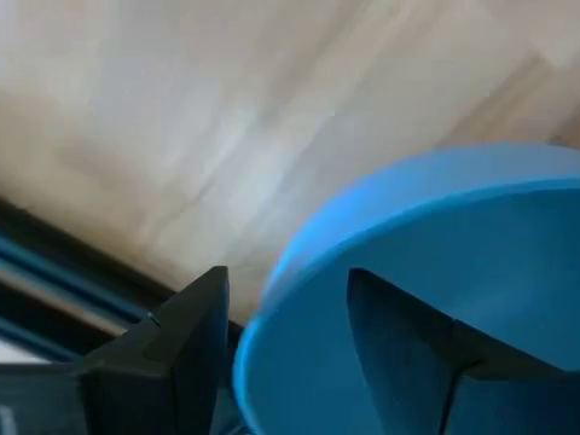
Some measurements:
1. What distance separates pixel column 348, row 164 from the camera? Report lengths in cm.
16cm.
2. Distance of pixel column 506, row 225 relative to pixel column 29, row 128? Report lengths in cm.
20cm.
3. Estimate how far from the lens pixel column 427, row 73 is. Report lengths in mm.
143mm.
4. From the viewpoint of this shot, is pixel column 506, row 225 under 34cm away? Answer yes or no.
Yes.
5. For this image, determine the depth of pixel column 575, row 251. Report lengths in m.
0.16m.
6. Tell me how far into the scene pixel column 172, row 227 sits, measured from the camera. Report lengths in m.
0.18m.
